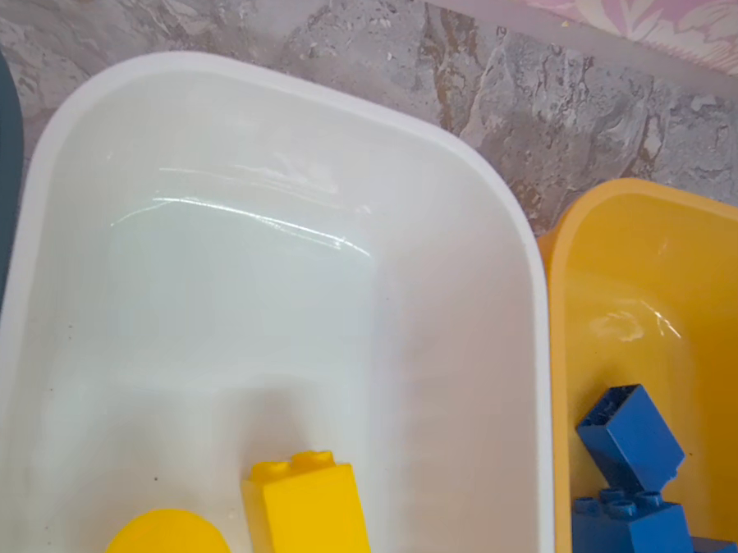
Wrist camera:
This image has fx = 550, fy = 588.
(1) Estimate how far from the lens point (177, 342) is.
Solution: That's 194 millimetres.
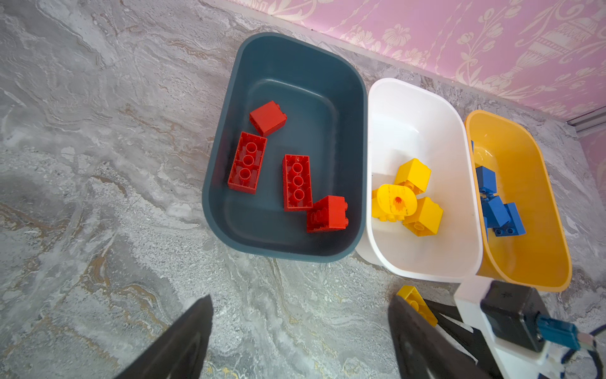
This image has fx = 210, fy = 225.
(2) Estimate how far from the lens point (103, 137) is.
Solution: That's 236 millimetres.
